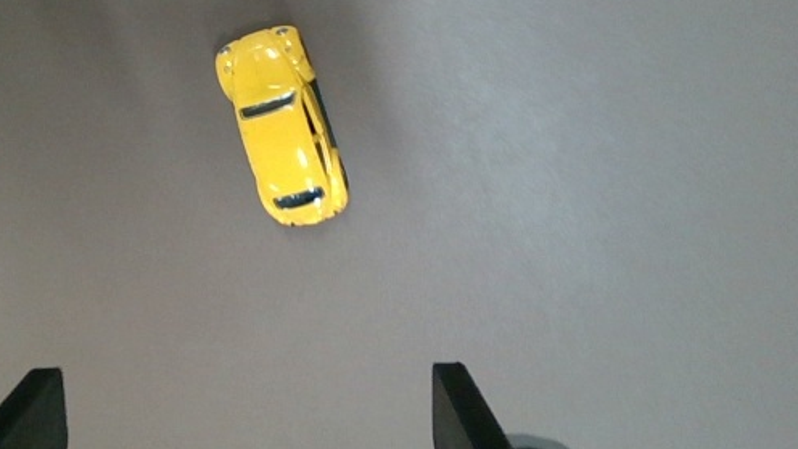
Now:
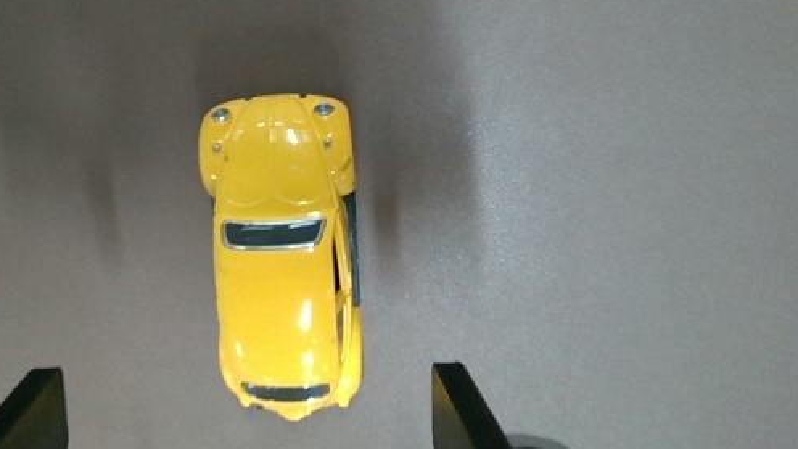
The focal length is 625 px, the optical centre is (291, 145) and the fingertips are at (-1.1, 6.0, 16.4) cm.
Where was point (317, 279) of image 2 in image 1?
[298, 124]
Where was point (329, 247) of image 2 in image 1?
[300, 105]
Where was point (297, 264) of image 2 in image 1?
[284, 118]
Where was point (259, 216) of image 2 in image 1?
[258, 99]
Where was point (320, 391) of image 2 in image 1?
[320, 192]
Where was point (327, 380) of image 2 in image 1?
[320, 185]
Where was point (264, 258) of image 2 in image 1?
[265, 119]
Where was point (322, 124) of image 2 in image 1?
[282, 40]
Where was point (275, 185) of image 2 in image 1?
[264, 80]
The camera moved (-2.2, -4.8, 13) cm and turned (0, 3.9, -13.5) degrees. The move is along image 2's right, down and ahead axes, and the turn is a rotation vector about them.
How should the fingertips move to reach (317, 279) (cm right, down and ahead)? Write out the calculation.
In image 1: (298, 124)
Lens distortion: small
Without the rotation = (298, 124) rotated by (0, -3.9, 13.5) degrees = (261, 121)
Disparity in y = 121 − 279 = -158 px
Pixels from centre = 121 − 145 = -24 px
Depth = (focal length × move down − pixels from centre × move ahead) ÷ disparity = (625 × (-4.8) − (-24) × 13) ÷ (-158) = (-3000 − (-312)) ÷ (-158) = -2688 ÷ (-158) = 17.0 cm
Right of the camera = (x − centre x) × depth ÷ focal length = (317 − 291) × 17.0 ÷ 625 = 0.7 cm
Down from the camera = (y − centre y) × depth ÷ focal length = (279 − 145) × 17.0 ÷ 625 = 3.6 cm
Offset = (right, down, depth) − fingertips = (0.7, 3.6, 17.0) − (-1.1, 6.0, 16.4) = (1.8, -2.4, 0.6) cm
Is that point where the fingertips would close? no
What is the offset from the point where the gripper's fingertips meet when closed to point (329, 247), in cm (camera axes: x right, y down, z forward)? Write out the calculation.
In image 1: (300, 105)
Lens distortion: small
Without the rotation = (300, 105) rotated by (0, -3.9, 13.5) degrees = (267, 103)
Disparity in y = 103 − 247 = -144 px
Pixels from centre = 103 − 145 = -42 px
Depth = (focal length × move down − pixels from centre × move ahead) ÷ disparity = (625 × (-4.8) − (-42) × 13) ÷ (-144) = (-3000 − (-546)) ÷ (-144) = -2454 ÷ (-144) = 17.0 cm
Right of the camera = (x − centre x) × depth ÷ focal length = (329 − 291) × 17.0 ÷ 625 = 1.0 cm
Down from the camera = (y − centre y) × depth ÷ focal length = (247 − 145) × 17.0 ÷ 625 = 2.8 cm
Offset = (right, down, depth) − fingertips = (1.0, 2.8, 17.0) − (-1.1, 6.0, 16.4) = (2.1, -3.2, 0.6) cm
Is that point where the fingertips would close? no
